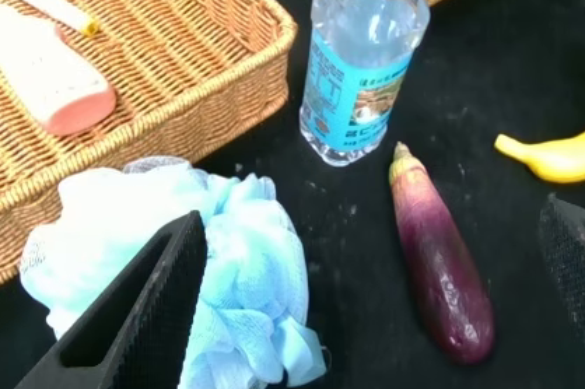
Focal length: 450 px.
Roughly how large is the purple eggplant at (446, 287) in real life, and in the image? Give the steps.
Real size ≈ 15.2 cm
Edge pixels: (393, 161), (478, 362)
Apparent size = √((478 - 393)² + (362 - 161)²) = 218 px
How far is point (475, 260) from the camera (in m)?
0.331
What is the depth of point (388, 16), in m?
0.249
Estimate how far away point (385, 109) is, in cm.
31.1
